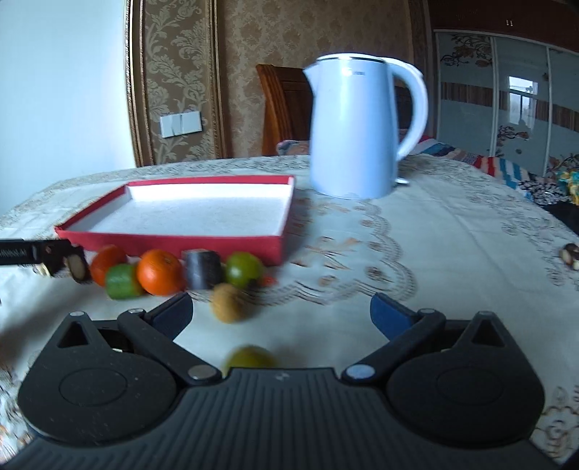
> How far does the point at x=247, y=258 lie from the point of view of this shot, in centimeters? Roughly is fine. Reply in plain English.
In camera coordinates, the point at x=247, y=258 has a depth of 23 centimeters.
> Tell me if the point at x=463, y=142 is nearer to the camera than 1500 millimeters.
no
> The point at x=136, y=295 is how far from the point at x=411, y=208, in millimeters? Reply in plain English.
Taking depth into account, the point at x=411, y=208 and the point at x=136, y=295 are 378 millimeters apart.
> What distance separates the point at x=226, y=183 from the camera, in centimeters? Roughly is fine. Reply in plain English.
In camera coordinates, the point at x=226, y=183 has a depth of 43 centimeters.
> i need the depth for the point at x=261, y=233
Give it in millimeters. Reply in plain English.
The point at x=261, y=233 has a depth from the camera of 322 millimeters.
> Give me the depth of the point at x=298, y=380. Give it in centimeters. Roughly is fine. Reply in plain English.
The point at x=298, y=380 sits 5 centimeters from the camera.
